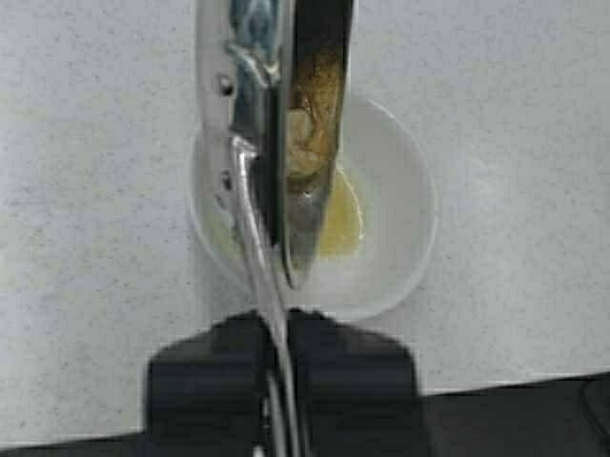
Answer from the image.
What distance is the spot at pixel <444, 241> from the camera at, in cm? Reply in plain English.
From the lens, the spot at pixel <444, 241> is about 43.2 centimetres away.

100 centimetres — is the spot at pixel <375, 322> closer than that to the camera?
Yes.

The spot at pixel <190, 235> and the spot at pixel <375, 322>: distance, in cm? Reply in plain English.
Straight-line distance, the spot at pixel <190, 235> to the spot at pixel <375, 322>: 12.6 centimetres.

